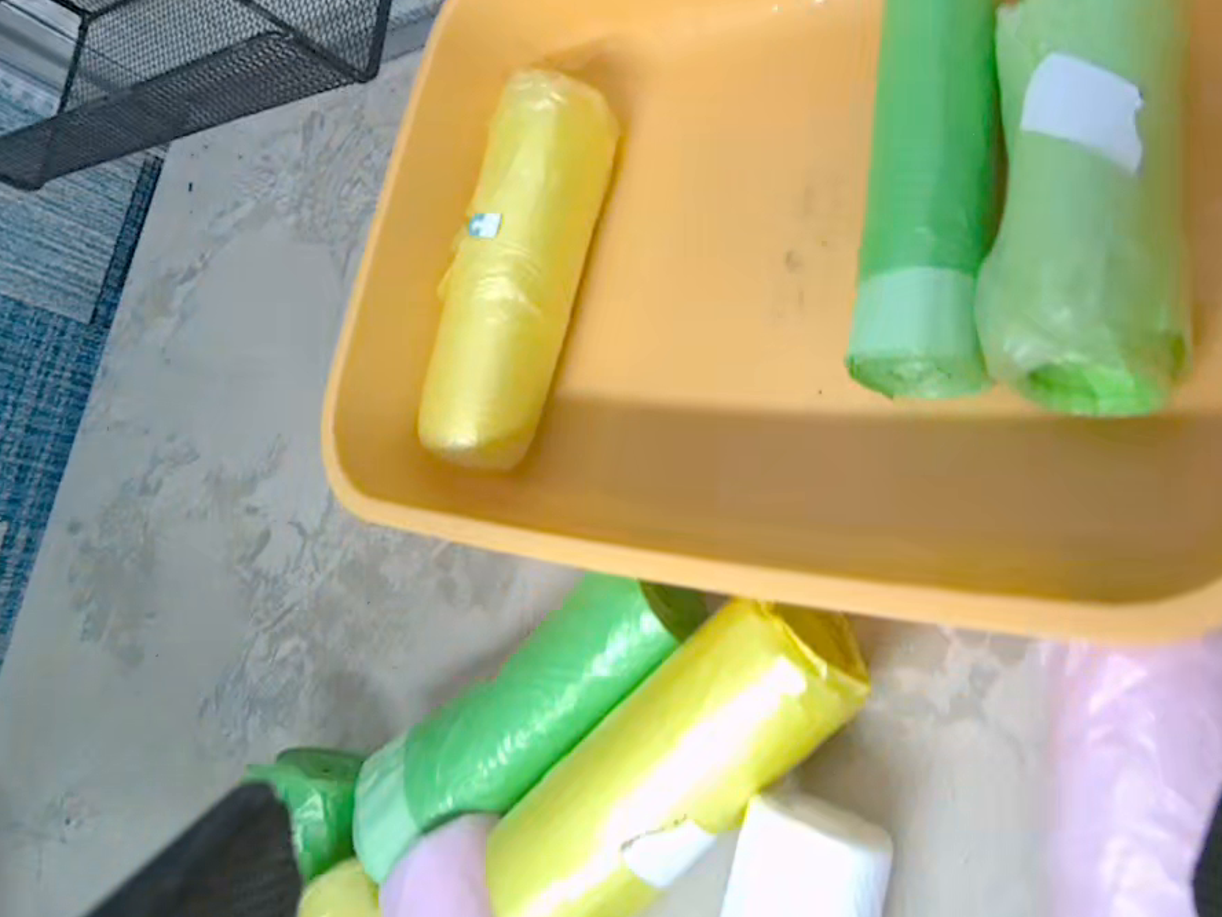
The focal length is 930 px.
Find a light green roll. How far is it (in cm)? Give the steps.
Location: (1082, 167)
Endpoints: (1008, 163), (1182, 163)
Apparent size = 1182 - 1008 = 174 px
Real size ≈ 4.8 cm
Depth = focal length × real size / apparent size = 930 × 4.8 / 174 = 25.7 cm
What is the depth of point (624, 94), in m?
0.439
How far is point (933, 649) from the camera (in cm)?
29.5
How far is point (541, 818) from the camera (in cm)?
29.7
